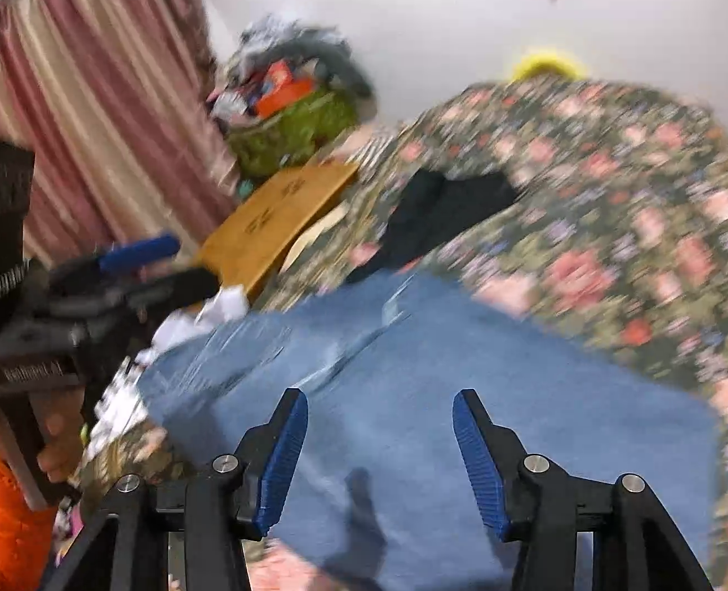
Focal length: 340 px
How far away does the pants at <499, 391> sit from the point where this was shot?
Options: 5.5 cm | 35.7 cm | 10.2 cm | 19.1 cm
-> 19.1 cm
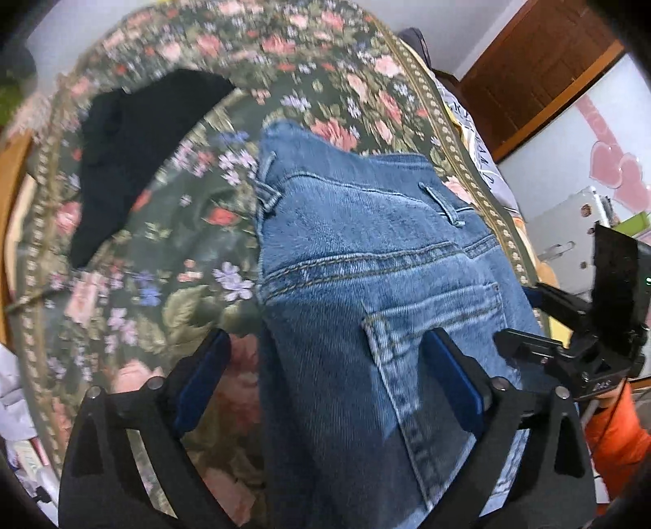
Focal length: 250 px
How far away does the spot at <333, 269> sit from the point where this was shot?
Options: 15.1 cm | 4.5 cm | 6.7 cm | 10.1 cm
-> 10.1 cm
